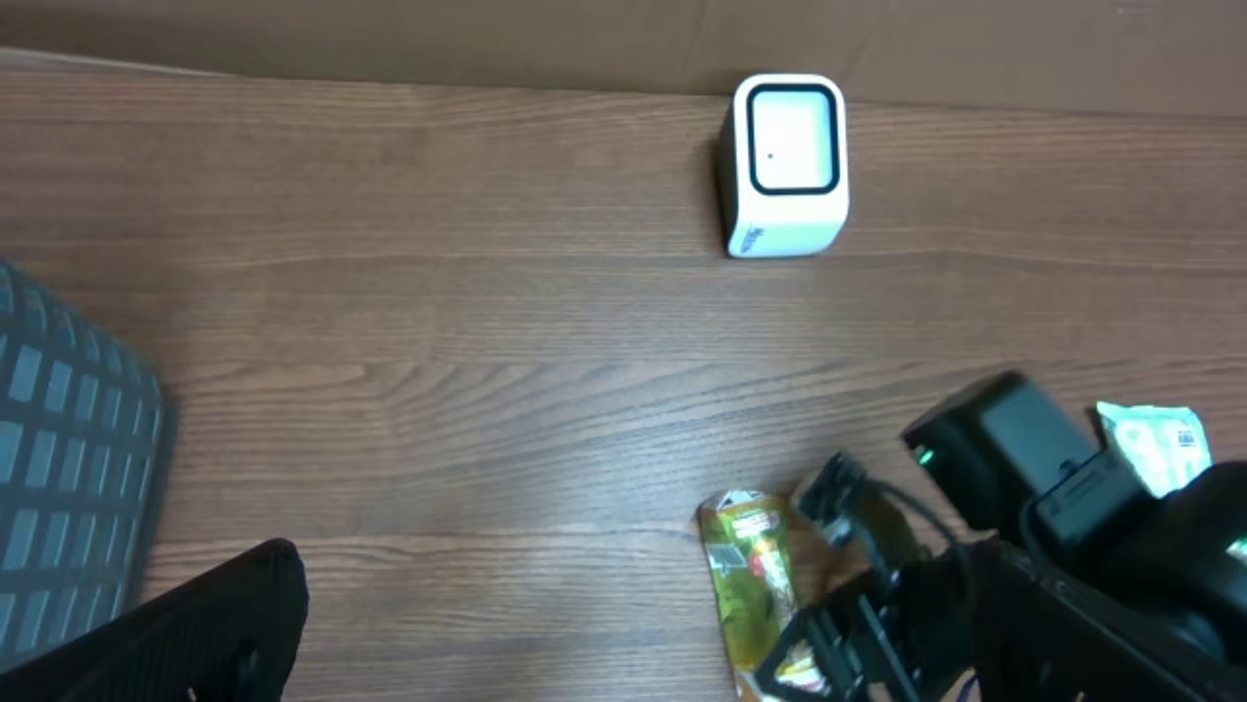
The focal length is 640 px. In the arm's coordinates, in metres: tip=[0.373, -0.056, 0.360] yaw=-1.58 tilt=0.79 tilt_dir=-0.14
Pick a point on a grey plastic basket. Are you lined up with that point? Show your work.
Grey plastic basket: at (88, 422)
Where the gripper would land if it went straight down: (553, 568)
Offset right in the image ≈ -0.252 m
Offset up in the image ≈ 0.070 m
Image right, in the arm's axes = (cos(yaw), sin(yaw)) = (cos(-1.58), sin(-1.58)) = (-0.009, -1.000)
Image up, in the arm's axes = (-sin(yaw), cos(yaw)) = (1.000, -0.009)
Move = offset right × image right + offset up × image up = -0.252 × (-0.009, -1.000) + 0.070 × (1.000, -0.009) = (0.072, 0.251) m
Goal = tip + move = (0.373, -0.056) + (0.072, 0.251) = (0.445, 0.195) m
Length of the move = √(0.072² + 0.251²) = 0.261 m
Lined up (within 0.02 m)? 0.261 ≥ 0.02, so no
